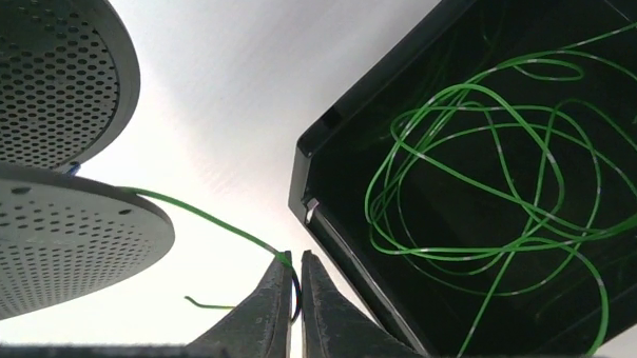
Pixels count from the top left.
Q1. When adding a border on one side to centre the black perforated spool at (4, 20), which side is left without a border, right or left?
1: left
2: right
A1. 2: right

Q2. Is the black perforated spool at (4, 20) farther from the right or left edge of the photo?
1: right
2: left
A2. 1: right

